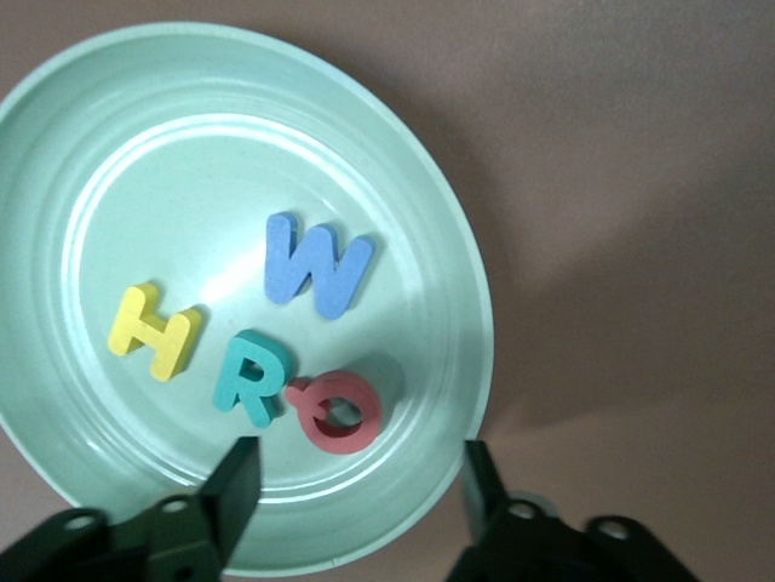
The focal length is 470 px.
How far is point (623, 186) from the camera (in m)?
0.15
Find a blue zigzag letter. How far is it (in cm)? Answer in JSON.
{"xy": [292, 263], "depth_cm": 16.6}
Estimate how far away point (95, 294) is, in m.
0.19
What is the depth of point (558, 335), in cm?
16.7
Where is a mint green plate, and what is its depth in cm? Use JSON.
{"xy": [154, 144], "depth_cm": 17.1}
